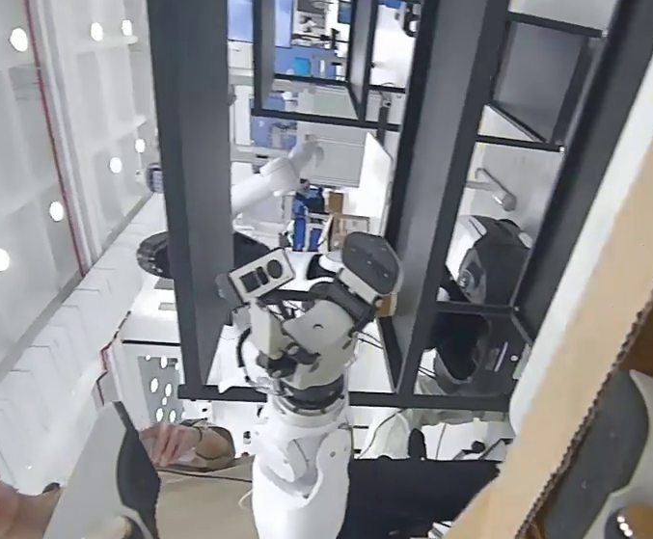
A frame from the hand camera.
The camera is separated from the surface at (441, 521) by 937 millimeters.
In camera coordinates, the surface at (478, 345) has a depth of 1338 millimeters.
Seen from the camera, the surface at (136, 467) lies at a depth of 101 millimeters.
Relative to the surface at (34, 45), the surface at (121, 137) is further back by 973 millimeters.
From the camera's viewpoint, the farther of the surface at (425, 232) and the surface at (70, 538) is the surface at (425, 232).
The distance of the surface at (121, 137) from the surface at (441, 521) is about 5683 millimeters.
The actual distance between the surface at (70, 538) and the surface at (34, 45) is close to 5627 millimeters.
